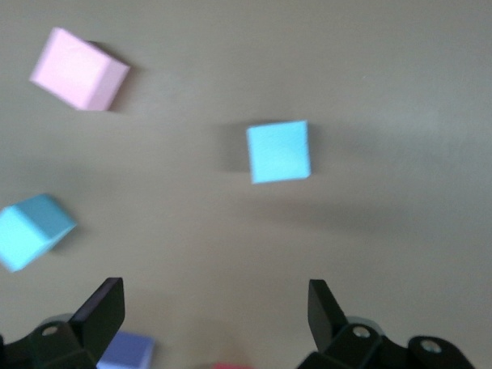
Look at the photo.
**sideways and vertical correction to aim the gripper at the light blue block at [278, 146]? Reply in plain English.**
Roughly 5.5 cm right and 8.1 cm up.

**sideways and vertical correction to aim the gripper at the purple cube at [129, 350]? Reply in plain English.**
Roughly 13.4 cm left and 19.5 cm down.

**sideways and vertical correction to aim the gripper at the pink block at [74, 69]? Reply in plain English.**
Roughly 15.9 cm left and 16.1 cm up.

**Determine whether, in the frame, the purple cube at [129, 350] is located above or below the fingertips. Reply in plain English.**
The purple cube at [129, 350] appears below the fingertips in the frame.

